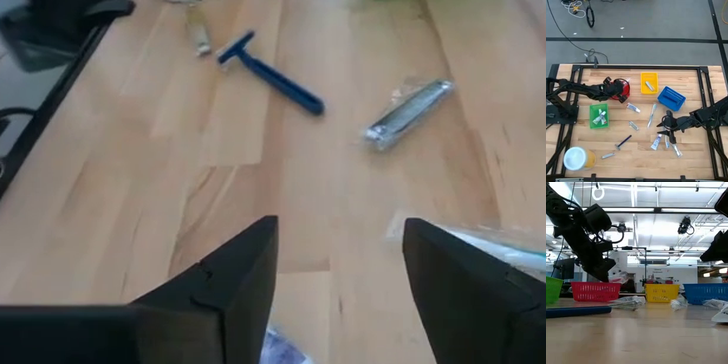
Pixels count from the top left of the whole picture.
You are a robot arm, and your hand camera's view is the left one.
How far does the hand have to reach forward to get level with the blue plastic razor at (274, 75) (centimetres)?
Around 21.2 centimetres forward.
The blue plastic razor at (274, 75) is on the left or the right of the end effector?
For the blue plastic razor at (274, 75), it's left.
